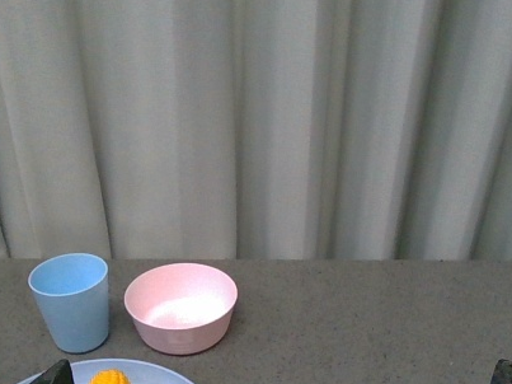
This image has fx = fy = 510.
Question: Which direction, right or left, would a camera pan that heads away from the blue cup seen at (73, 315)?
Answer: Right

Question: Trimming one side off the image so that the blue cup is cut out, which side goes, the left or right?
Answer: Left

